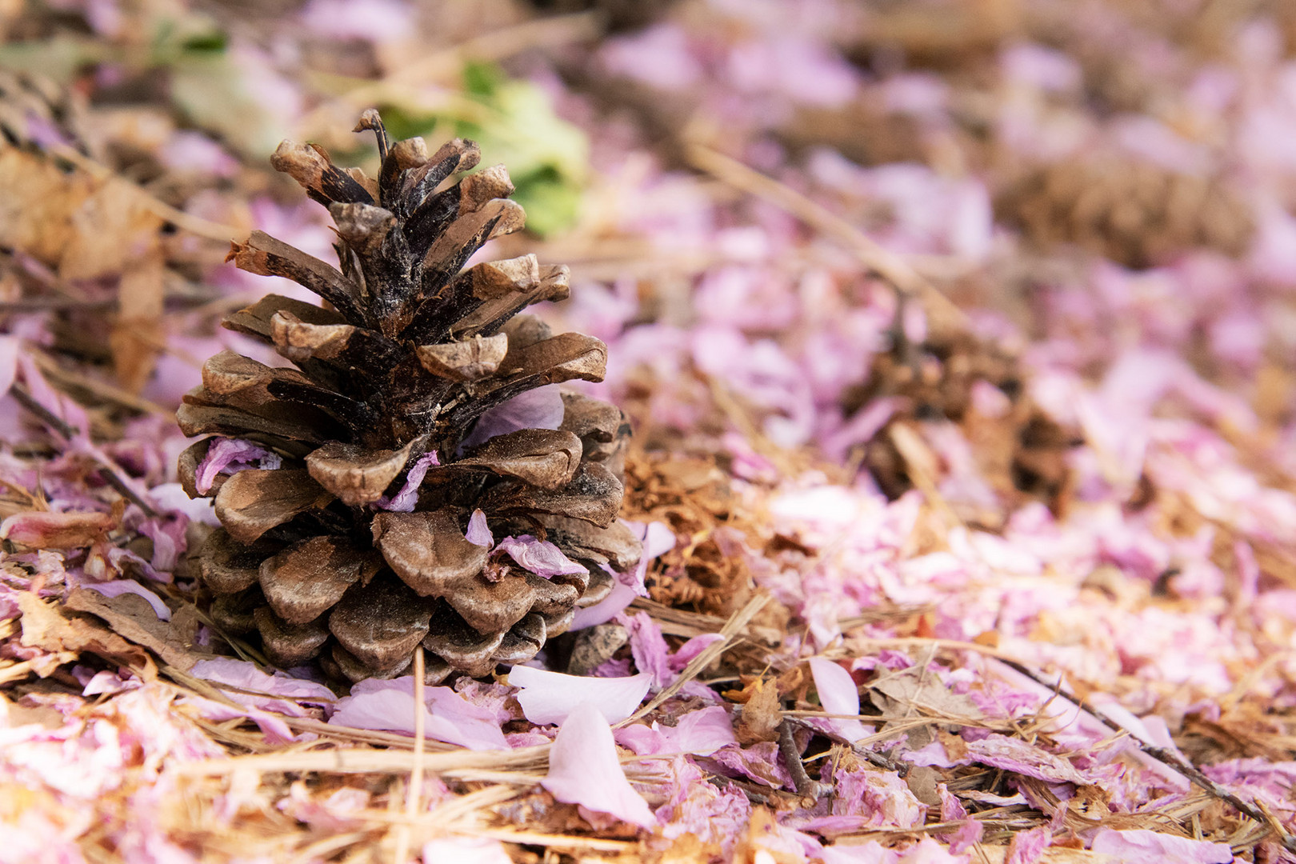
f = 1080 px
[INFO] point (738, 727) camera range: 132 millimetres
[INFO] point (399, 739) camera depth: 119 millimetres
[INFO] the fallen cherry blossom petal located at (263, 684) depth value: 122 millimetres
[INFO] the pink petal located at (436, 714) z-depth: 122 millimetres
[INFO] the pine cone located at (405, 437) → point (26, 430) length: 69 millimetres
[INFO] nearer to lens (point (26, 430) / the pine cone located at (405, 437)): the pine cone located at (405, 437)
[INFO] point (875, 531) depth from viewpoint: 176 millimetres
